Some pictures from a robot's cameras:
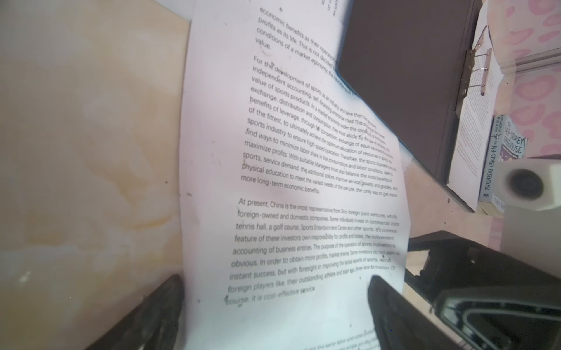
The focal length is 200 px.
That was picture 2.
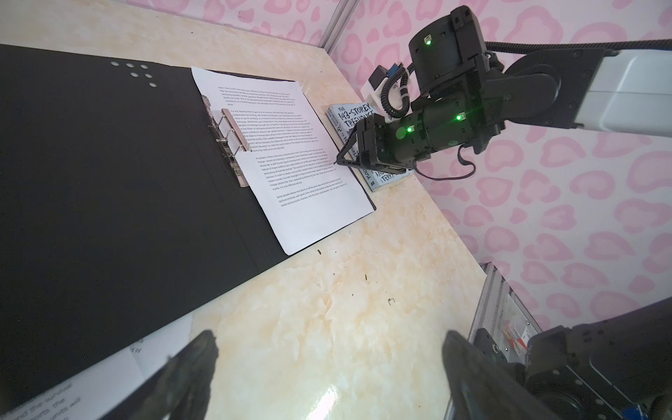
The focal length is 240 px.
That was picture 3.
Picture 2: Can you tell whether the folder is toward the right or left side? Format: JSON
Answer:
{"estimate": "right"}
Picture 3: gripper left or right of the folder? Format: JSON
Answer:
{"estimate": "right"}
